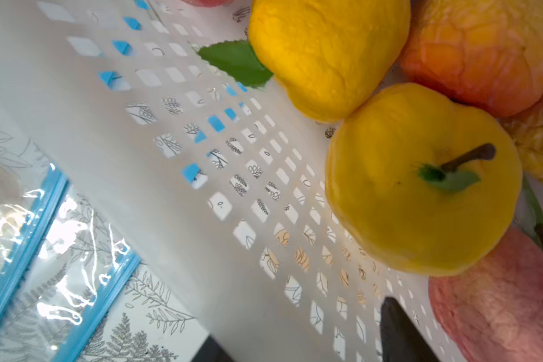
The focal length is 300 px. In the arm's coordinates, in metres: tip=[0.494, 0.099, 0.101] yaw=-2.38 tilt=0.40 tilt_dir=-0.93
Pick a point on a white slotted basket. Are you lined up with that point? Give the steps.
White slotted basket: at (309, 285)
Where the gripper would land: (303, 223)
Offset right in the image ≈ 0.000 m
Offset up in the image ≈ 0.014 m (measured in the arm's xy plane; from this camera angle, the point appears below the landing spot)
Image right, in the arm's axes = (cos(yaw), sin(yaw)) = (cos(-2.38), sin(-2.38)) = (-0.724, -0.690)
Image up, in the arm's axes = (-sin(yaw), cos(yaw)) = (0.690, -0.724)
Move = offset right × image right + offset up × image up = 0.000 × (-0.724, -0.690) + 0.014 × (0.690, -0.724) = (0.010, -0.010) m
Goal = tip + move = (0.494, 0.099) + (0.010, -0.010) = (0.504, 0.089) m
Length of the move = √(0.010² + (-0.010)²) = 0.014 m
Lined up (within 0.02 m)? 0.014 < 0.02, so yes
